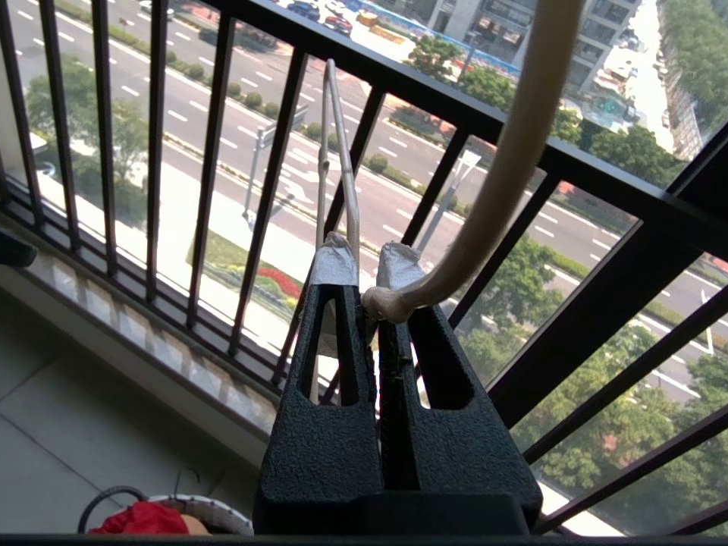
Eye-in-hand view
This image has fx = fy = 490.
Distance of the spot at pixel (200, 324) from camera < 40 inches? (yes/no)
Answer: no
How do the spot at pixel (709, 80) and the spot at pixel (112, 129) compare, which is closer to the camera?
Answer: the spot at pixel (709, 80)
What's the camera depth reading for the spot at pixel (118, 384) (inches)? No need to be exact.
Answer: 54 inches
